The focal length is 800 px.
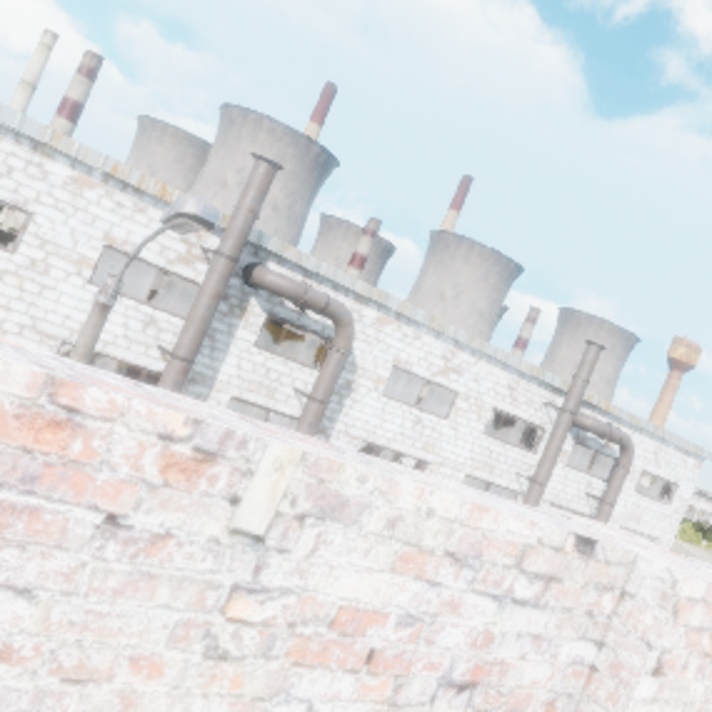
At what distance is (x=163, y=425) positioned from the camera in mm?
1813

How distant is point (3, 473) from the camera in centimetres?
169

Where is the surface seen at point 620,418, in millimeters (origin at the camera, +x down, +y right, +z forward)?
(2580, 10789, 30770)

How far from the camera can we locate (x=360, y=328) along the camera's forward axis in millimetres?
24508

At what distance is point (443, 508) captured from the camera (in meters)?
2.22

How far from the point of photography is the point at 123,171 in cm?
2043

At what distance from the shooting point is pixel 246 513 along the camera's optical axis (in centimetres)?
194

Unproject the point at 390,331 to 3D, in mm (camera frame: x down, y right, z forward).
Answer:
(-716, 1288, 25006)

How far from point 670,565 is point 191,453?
5.71 feet

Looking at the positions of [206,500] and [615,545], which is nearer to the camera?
[206,500]

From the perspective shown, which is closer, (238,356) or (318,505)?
(318,505)

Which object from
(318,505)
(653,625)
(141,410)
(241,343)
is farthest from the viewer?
(241,343)

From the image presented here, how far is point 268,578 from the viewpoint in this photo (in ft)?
6.58

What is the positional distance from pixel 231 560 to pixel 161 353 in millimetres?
20514

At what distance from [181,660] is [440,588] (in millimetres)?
724

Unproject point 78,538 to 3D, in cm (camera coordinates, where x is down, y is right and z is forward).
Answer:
(38, -55, 178)

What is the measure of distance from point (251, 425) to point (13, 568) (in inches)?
23.1

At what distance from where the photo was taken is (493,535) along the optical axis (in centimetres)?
233

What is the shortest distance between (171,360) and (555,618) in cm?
1911

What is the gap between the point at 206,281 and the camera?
21.0 meters

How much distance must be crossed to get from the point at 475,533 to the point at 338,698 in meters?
0.58

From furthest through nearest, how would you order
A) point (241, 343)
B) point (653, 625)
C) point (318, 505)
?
point (241, 343), point (653, 625), point (318, 505)
